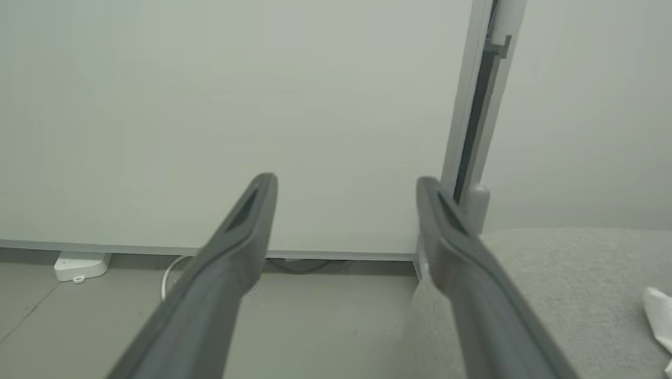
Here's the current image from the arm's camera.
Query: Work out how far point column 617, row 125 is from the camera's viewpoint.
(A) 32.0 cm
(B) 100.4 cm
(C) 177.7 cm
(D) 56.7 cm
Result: D
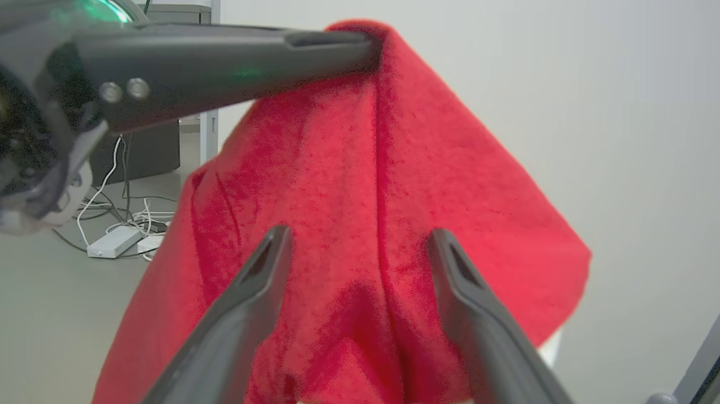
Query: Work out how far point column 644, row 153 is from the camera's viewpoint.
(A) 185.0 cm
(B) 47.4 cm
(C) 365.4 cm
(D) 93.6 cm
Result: B
